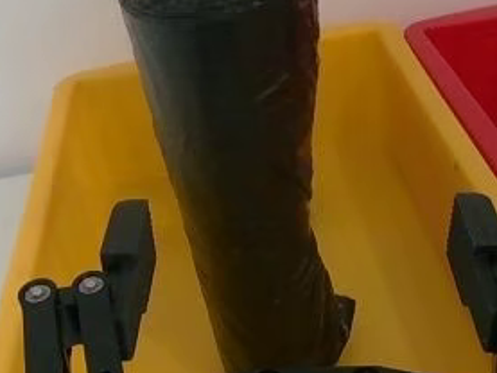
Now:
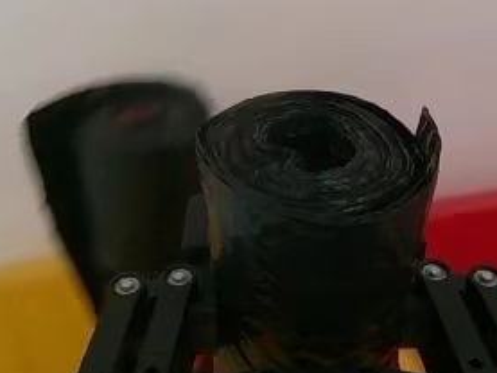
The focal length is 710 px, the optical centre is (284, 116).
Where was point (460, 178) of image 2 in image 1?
out of view
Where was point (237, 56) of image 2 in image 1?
out of view
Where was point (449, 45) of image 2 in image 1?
out of view
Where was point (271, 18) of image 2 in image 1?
out of view
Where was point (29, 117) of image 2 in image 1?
out of view
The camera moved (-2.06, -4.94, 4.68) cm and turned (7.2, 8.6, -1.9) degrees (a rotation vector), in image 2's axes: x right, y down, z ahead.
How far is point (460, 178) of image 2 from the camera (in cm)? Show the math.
Same point in image 1: out of view, so can't triangulate
Estimated depth ~ 40.5 cm
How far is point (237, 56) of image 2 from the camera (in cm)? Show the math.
Same point in image 1: out of view, so can't triangulate
Estimated depth ~ 33.6 cm
